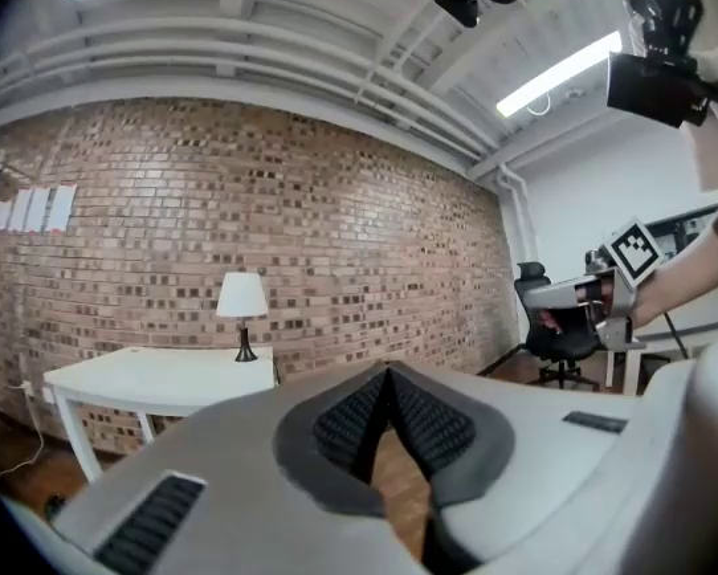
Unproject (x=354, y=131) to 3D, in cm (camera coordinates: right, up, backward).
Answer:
(-6.2, 123.7, -131.9)

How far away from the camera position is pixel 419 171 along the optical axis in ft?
5.237

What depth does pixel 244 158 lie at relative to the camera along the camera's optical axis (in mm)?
976

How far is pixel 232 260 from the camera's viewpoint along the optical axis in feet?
3.140

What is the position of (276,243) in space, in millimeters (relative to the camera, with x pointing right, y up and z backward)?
(-464, 239, -1062)

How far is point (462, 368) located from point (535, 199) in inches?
88.63

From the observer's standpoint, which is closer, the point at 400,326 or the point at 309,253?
the point at 309,253

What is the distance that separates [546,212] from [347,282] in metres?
2.547

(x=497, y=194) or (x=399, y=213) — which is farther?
(x=497, y=194)

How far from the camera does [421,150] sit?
1.639 meters

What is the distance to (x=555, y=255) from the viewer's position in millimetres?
1711

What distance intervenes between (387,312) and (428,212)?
3.126 feet

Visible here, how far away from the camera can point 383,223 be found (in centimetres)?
138.0

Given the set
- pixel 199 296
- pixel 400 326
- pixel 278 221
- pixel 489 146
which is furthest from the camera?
pixel 489 146

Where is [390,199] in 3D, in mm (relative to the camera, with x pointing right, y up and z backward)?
(233, 676, -1423)

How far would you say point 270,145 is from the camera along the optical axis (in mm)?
1044

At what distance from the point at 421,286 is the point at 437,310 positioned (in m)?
0.254

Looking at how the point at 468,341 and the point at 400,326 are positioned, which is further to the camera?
the point at 468,341

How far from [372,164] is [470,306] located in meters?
1.552

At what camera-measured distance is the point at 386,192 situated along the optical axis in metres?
1.409

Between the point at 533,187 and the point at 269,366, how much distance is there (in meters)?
3.174

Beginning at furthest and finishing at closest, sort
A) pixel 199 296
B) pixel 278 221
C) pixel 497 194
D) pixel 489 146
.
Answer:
pixel 497 194
pixel 489 146
pixel 278 221
pixel 199 296

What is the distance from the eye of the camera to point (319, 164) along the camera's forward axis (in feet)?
3.895
